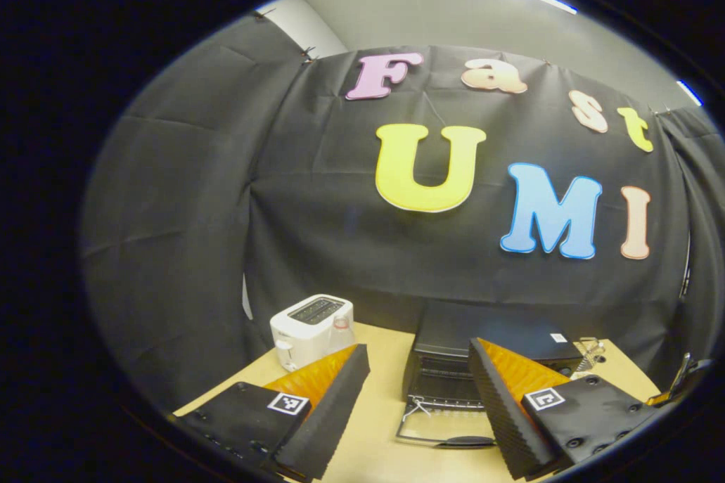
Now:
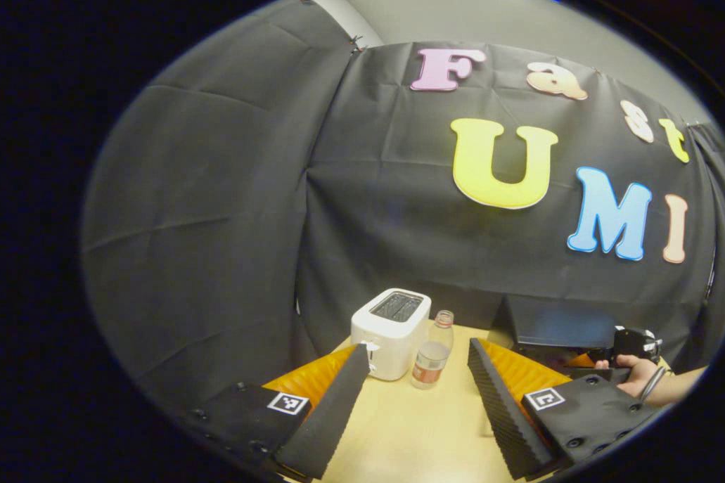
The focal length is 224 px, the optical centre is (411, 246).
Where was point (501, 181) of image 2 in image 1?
[422, 185]
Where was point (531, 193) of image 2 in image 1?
[454, 195]
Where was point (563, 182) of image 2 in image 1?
[495, 181]
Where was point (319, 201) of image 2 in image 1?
[261, 213]
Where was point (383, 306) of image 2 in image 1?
[305, 310]
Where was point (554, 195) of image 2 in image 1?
[485, 195]
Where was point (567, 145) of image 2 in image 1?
[499, 142]
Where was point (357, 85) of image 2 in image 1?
[299, 98]
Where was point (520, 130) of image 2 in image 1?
[445, 131]
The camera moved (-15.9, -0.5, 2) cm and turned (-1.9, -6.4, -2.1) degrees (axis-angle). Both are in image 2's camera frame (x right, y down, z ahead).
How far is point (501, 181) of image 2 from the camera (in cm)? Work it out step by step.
Match in image 1: (422, 185)
Lens distortion: too large to triangulate
Estimated depth ≈ 64.2 cm
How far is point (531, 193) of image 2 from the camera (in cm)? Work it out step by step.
Match in image 1: (454, 195)
Lens distortion: too large to triangulate
Estimated depth ≈ 60.8 cm
